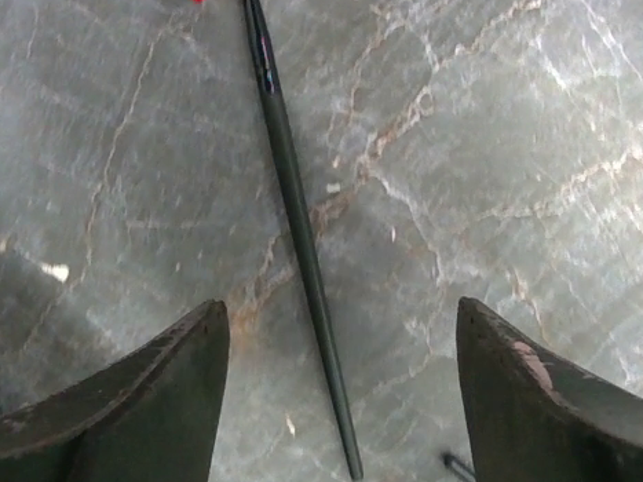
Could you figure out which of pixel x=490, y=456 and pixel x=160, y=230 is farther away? pixel x=160, y=230
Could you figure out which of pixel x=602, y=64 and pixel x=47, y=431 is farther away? pixel x=602, y=64
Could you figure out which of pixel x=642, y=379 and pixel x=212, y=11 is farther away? pixel x=642, y=379
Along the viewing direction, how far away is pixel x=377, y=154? 165 millimeters
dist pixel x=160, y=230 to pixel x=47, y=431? 106 millimeters
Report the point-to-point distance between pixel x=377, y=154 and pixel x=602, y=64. 65 millimeters
